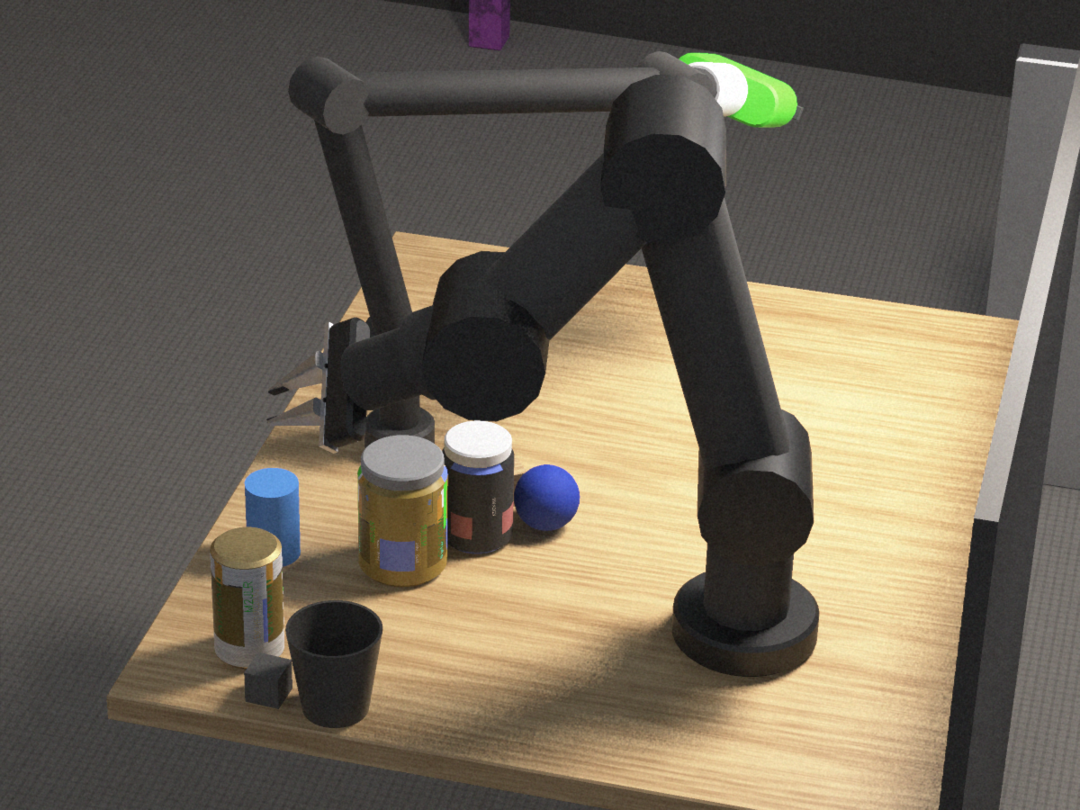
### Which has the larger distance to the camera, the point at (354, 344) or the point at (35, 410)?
point at (35, 410)

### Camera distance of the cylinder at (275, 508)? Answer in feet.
9.4

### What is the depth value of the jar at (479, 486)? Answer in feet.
9.5

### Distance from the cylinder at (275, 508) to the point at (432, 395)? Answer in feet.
1.1

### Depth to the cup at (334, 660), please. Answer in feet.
8.7

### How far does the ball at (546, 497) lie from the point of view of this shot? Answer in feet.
9.6

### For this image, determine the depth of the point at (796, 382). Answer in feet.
10.6

